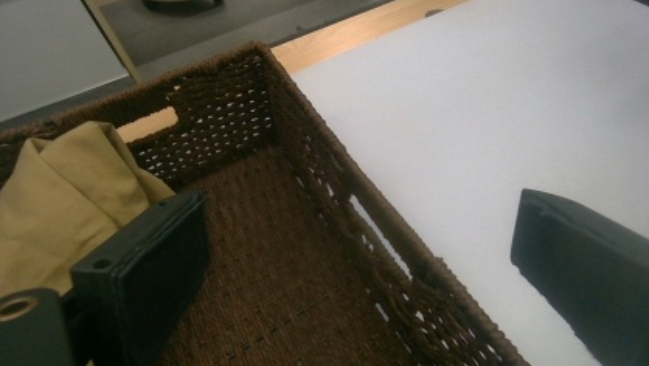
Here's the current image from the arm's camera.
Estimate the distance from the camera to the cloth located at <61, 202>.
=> About 8.2 inches from the camera.
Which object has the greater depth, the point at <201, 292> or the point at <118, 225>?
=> That would be the point at <201, 292>.
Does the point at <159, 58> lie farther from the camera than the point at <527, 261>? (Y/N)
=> Y
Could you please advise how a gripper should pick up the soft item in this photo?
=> Pinch a raised fold of the fabric gently between the fingers and lift it slowly so that it doesn't snag.
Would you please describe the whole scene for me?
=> A dark brown woven basket sits beside a plain white surface with a light wood edge, and a crumpled tan cloth lies at the left of the basket. Two dark gripper fingers reach in from the left and right sides of the view. A grey floor area can be seen in the background at the top.
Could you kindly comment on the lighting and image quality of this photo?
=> The photo is slightly soft and grainy, with fairly dim lighting that leaves the dark areas short on detail.
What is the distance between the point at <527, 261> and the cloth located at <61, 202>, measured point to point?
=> I'd say 9.8 inches.
